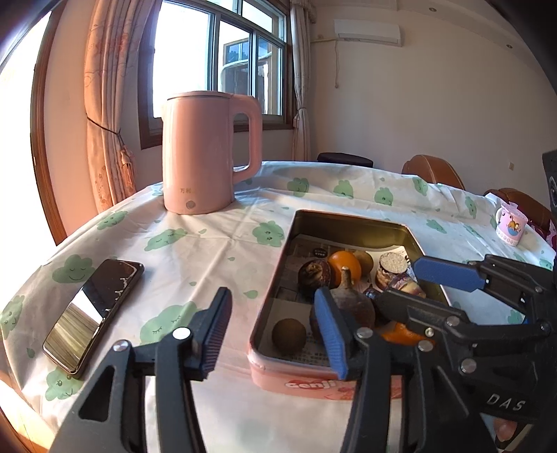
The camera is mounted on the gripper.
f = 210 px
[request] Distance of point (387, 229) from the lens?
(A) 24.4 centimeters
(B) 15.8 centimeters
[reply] A
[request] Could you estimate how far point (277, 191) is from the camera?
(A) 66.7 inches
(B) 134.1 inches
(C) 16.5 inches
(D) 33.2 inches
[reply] C
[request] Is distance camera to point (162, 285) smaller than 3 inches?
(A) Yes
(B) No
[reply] B
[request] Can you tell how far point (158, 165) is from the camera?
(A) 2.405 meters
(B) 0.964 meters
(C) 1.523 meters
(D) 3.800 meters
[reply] B
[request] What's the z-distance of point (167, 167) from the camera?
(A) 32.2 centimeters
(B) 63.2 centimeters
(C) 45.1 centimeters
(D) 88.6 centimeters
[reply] A
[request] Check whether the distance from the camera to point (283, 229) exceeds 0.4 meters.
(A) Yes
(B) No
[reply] B
